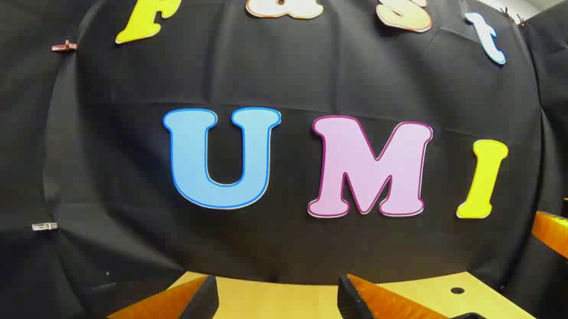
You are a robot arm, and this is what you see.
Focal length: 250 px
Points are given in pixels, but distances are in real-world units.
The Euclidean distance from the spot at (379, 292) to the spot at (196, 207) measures 658 millimeters.
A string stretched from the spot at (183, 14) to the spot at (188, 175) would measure 623 millimeters.
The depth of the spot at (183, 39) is 658 millimeters.
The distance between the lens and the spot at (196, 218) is 694 millimeters.
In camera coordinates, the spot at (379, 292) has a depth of 113 millimeters.
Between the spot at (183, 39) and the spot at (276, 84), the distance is 364 millimeters.
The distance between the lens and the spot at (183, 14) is 655 millimeters.
